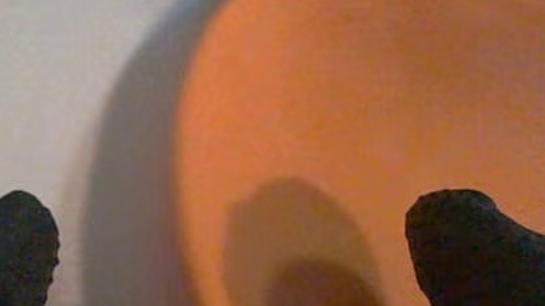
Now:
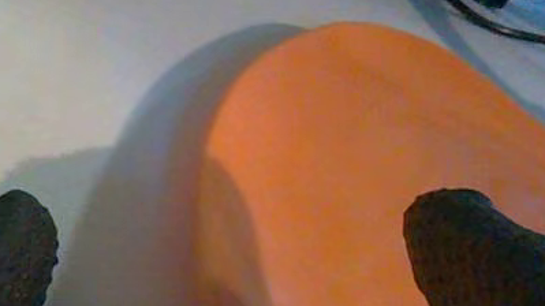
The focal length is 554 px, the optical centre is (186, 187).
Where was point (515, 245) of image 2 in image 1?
on the gripper
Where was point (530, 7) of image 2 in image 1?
out of view
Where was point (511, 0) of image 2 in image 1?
out of view
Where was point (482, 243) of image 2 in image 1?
on the gripper
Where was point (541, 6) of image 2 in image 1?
out of view
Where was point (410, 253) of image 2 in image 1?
on the gripper
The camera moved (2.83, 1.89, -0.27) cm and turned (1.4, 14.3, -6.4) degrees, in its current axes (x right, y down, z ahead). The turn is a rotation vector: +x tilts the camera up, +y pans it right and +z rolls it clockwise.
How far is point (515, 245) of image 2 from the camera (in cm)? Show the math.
Same point in image 1: it moves with the camera, so can't triangulate
Depth by eye ~ 7.7 cm
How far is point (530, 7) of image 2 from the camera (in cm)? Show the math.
Same point in image 1: out of view, so can't triangulate
Depth by eye ~ 40.6 cm
